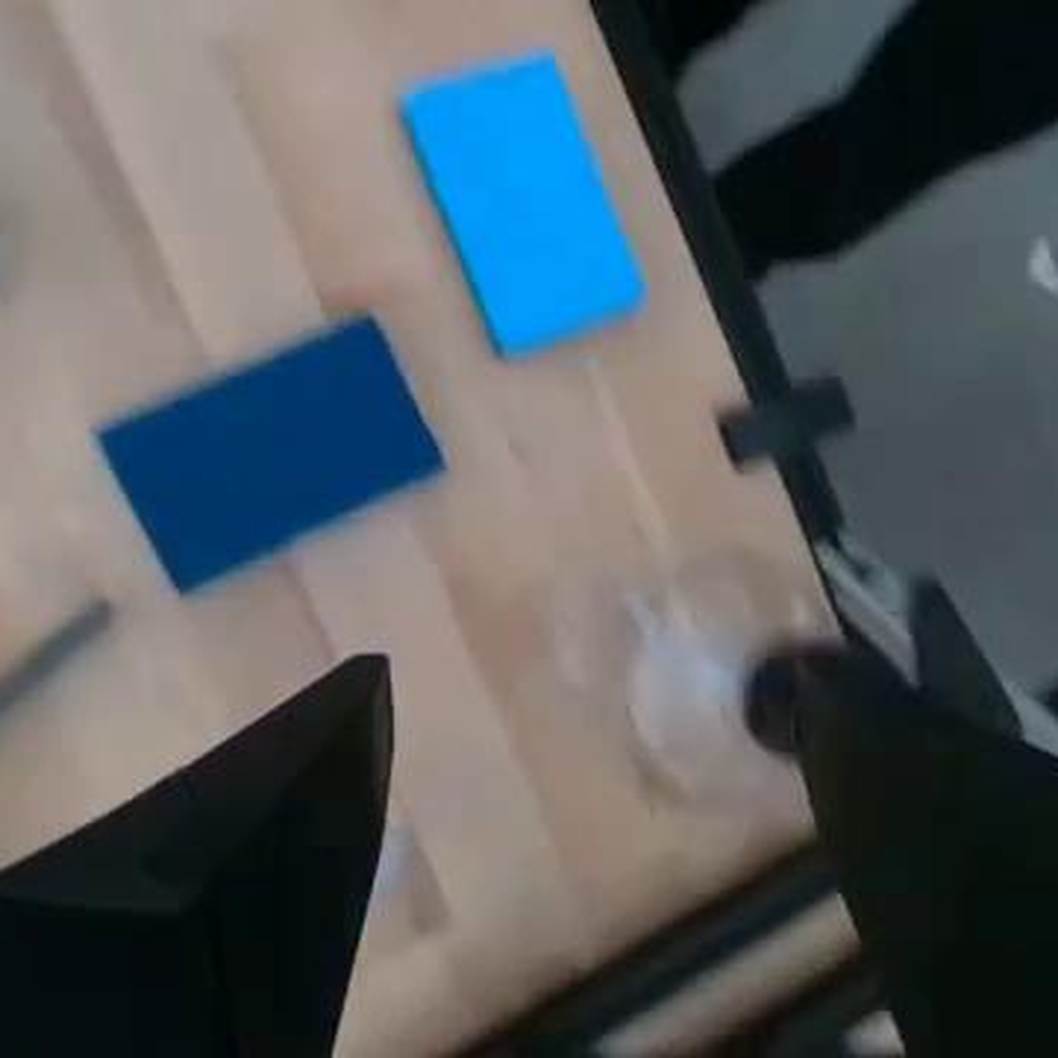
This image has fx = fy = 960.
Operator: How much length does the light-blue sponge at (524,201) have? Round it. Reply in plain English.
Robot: 11 cm.
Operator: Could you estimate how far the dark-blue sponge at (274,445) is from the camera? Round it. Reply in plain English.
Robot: That's 33 cm.
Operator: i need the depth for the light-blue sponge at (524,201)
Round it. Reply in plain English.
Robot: Looks like 36 cm.
